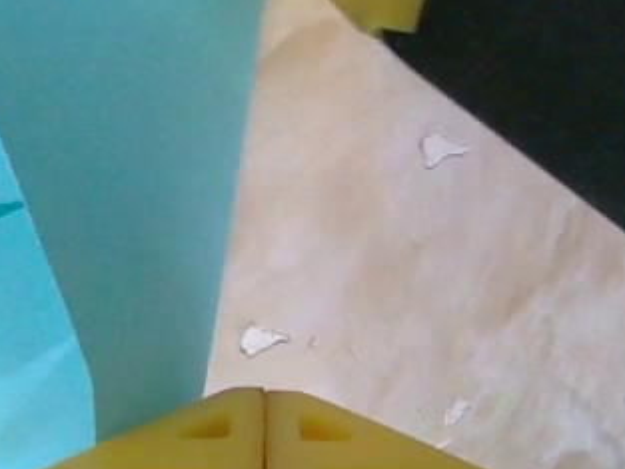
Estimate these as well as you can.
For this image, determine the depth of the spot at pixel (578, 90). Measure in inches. 2.8 in
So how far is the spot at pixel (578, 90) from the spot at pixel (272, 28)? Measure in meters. 0.051 m
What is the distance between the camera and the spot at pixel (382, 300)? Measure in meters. 0.155 m
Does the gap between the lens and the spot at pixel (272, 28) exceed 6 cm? Yes
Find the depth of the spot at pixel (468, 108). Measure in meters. 0.075 m
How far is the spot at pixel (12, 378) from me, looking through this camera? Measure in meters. 0.090 m
